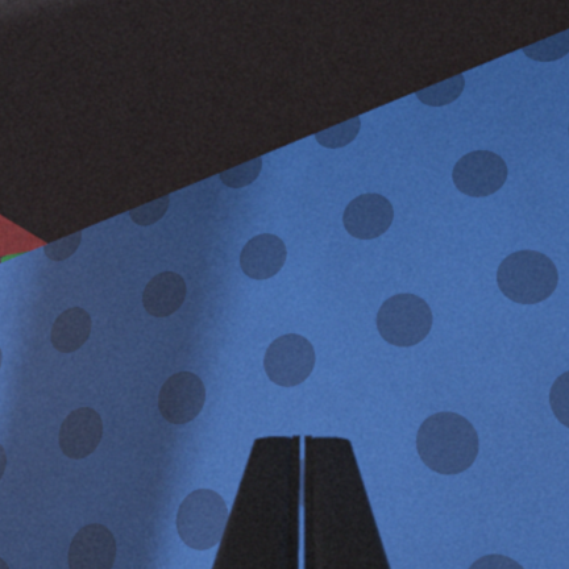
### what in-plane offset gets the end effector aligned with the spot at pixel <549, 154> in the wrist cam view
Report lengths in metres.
right 0.076, then up 0.022

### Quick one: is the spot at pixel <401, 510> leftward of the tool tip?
Nope

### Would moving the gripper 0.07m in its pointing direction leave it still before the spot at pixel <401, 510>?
Nope

